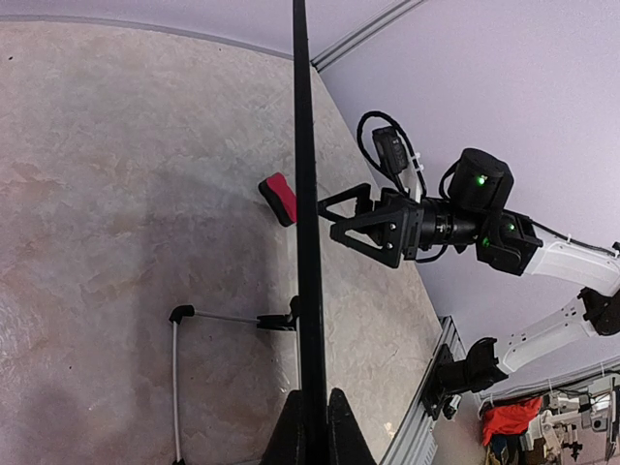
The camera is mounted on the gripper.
depth check: the spot at pixel (112,143) beyond the spot at pixel (369,389)? Write 1 for yes and 0 for no.
0
Please report how much more distance separates the camera from the spot at pixel (397,294) than from the spot at pixel (143,38). A rough figure will do.
265 mm
Give me the depth of the spot at pixel (223,408). A rough figure will do.
288 mm
Distance of the spot at pixel (349,428) from camera < 30 mm? Write 1 for yes and 0 for no.
0
Report the depth value at the spot at pixel (511,101). A rough figure will do.
616 mm
Please estimate how far the spot at pixel (223,408) lies from the spot at pixel (369,389). A rough figure will do.
253 mm
Say how far the spot at pixel (143,38) is from the spot at pixel (511,101). A rough figure will do.
703 mm
Estimate the true distance between the spot at pixel (349,428) and the spot at pixel (112,143). A rough figure will do.
337 mm
